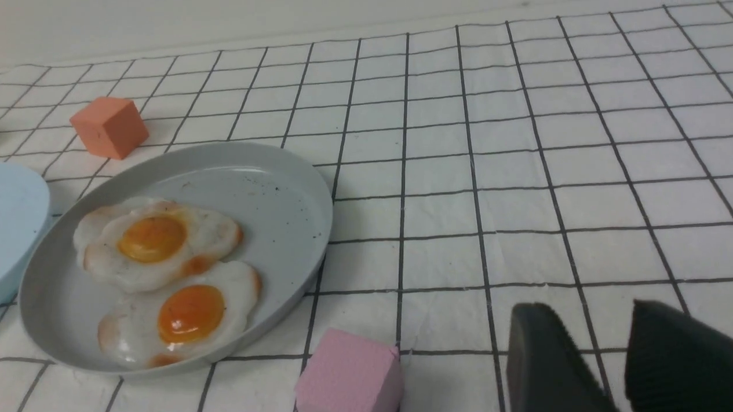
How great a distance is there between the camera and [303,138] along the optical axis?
41.3 centimetres

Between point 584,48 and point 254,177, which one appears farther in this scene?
point 584,48

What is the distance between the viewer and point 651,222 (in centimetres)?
30.0

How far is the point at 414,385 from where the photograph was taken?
9.69 inches

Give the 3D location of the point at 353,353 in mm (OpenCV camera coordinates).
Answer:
(-5, 63, 224)

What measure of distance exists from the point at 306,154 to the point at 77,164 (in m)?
0.188

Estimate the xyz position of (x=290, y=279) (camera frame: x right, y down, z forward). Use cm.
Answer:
(-4.4, 4.3, 30.5)

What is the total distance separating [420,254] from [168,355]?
0.480ft

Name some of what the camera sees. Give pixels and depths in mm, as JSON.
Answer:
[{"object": "pink block", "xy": [348, 374], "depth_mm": 217}]

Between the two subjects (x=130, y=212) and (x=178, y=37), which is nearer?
(x=130, y=212)

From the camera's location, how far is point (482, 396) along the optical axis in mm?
237

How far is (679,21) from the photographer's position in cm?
47.3

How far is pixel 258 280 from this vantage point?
30.5 cm

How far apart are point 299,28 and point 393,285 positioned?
0.363 m

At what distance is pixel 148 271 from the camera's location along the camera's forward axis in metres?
0.303

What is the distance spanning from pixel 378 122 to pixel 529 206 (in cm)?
14.6

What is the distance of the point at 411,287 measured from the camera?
0.951 feet

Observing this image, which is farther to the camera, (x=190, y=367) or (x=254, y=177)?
(x=254, y=177)
